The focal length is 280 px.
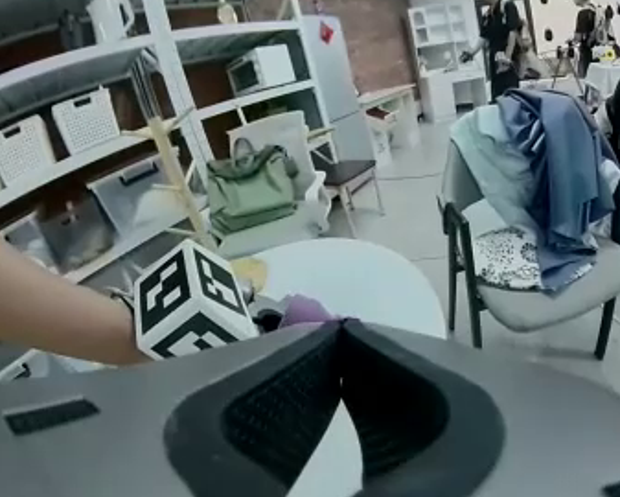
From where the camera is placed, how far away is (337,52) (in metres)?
1.853

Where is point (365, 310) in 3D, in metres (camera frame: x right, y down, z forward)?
(0.079, 0.092, 0.408)

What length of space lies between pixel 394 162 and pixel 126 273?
100.36 inches

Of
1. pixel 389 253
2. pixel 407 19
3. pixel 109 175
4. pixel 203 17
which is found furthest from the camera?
pixel 407 19

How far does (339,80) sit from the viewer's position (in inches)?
76.62

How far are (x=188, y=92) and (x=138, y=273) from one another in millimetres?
905

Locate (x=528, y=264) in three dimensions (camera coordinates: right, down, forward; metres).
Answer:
(0.549, 0.065, 0.591)

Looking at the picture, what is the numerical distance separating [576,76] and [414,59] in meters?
2.735

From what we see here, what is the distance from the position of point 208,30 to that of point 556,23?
5.199m

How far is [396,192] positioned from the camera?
7.217 feet

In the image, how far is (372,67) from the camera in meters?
3.099

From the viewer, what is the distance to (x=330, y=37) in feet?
5.748

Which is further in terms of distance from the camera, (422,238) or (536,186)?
(422,238)

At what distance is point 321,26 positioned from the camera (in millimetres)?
1657

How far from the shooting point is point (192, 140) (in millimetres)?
1290

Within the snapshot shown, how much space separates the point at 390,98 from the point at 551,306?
2.736 meters

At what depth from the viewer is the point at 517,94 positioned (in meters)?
0.605

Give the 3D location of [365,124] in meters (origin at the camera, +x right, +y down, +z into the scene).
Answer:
(0.500, -1.137, 2.343)

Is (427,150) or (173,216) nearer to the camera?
(173,216)

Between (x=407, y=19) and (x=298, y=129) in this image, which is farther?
(x=407, y=19)

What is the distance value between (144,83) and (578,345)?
101.89 inches

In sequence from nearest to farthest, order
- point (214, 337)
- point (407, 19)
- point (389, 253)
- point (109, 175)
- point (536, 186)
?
point (214, 337) → point (389, 253) → point (536, 186) → point (109, 175) → point (407, 19)

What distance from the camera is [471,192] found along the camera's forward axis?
2.445 feet
